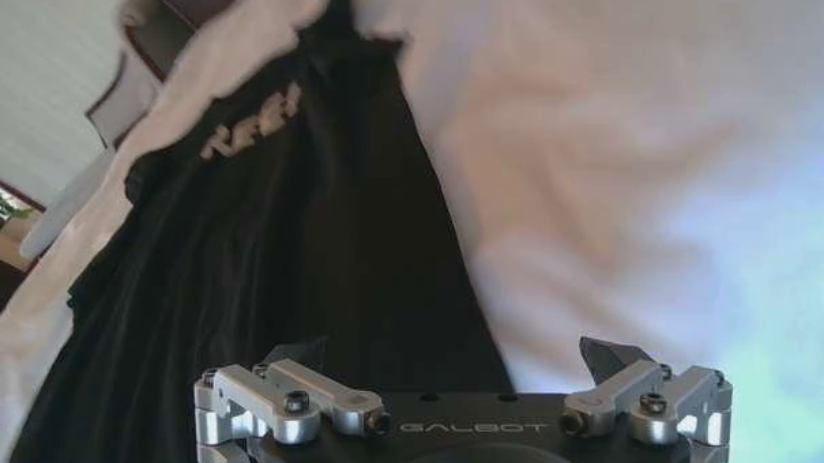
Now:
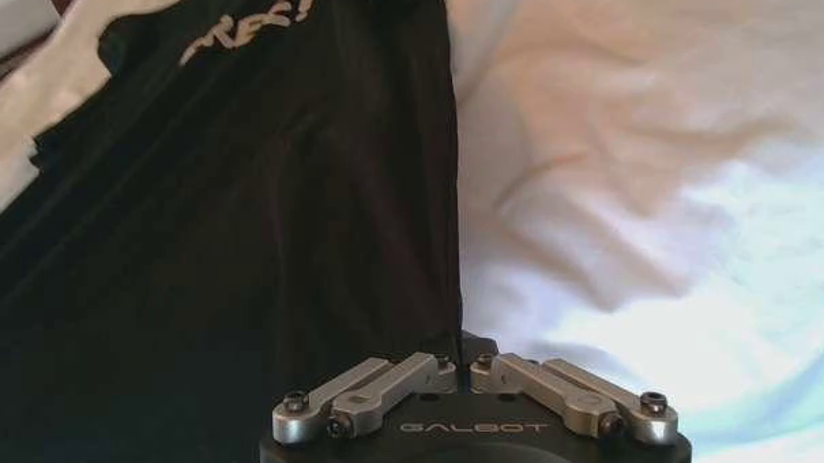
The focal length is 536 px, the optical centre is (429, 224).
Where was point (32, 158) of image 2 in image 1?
[68, 303]
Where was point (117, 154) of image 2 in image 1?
[130, 285]
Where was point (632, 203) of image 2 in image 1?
[589, 250]
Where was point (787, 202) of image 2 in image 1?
[763, 217]
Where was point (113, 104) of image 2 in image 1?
[131, 237]
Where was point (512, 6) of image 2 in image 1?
[463, 67]
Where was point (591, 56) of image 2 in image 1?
[534, 100]
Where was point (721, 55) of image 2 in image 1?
[661, 68]
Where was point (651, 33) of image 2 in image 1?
[589, 62]
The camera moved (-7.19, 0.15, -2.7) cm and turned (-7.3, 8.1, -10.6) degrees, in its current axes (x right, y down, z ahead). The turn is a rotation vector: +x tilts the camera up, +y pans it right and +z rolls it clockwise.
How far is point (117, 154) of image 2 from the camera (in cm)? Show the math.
Same point in image 1: (130, 285)
Lens distortion: small
With the camera's turn undone = (130, 285) rotated by (7.3, -8.1, 10.6) degrees = (21, 150)
Disparity in x = 21 − 117 = -96 px
Pixels from centre = 21 − 429 = -408 px
Depth = (focal length × move right − pixels from centre × move ahead) / disparity = (536 × (-7.19) − (-408) × (-2.7)) / (-96) = (-3853.84 − 1101.6) / (-96) = -4955.44 / (-96) = 51.6 cm
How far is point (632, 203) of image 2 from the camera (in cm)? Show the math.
Same point in image 1: (589, 250)
Lens distortion: small
With the camera's turn undone = (589, 250) rotated by (7.3, -8.1, 10.6) degrees = (508, 203)
Disparity in x = 508 − 632 = -124 px
Pixels from centre = 508 − 429 = 79 px
Depth = (focal length × move right − pixels from centre × move ahead) / disparity = (536 × (-7.19) − 79 × (-2.7)) / (-124) = (-3853.84 − (-213.3)) / (-124) = -3640.54 / (-124) = 29.4 cm
